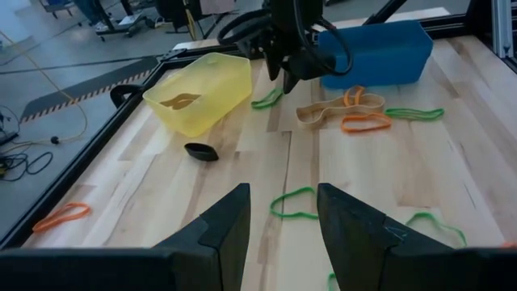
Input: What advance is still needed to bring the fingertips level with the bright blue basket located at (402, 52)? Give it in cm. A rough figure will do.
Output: 36 cm
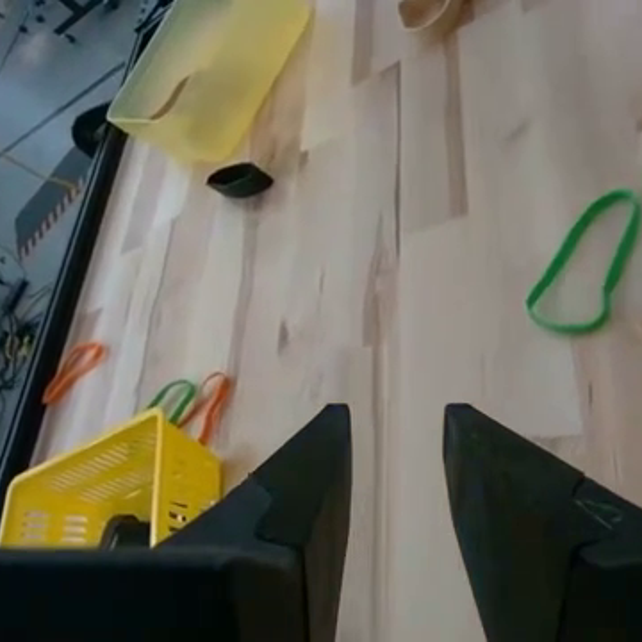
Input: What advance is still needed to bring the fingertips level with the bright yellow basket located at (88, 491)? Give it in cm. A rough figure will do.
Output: 22 cm
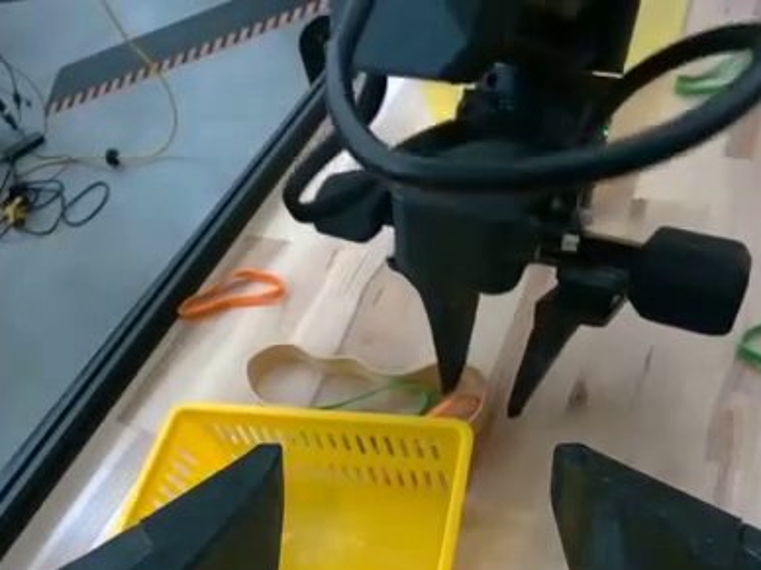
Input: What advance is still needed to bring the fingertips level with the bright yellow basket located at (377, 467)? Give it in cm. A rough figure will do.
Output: 17 cm
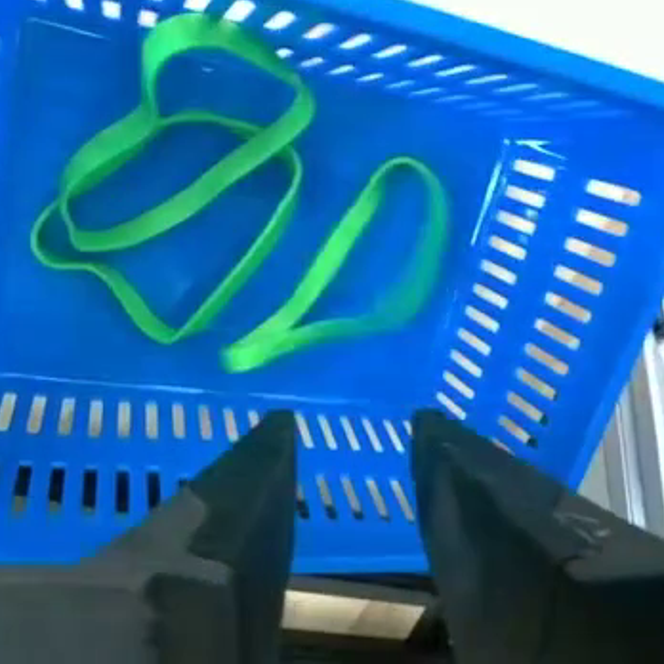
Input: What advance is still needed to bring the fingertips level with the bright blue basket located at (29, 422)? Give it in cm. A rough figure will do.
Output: 4 cm
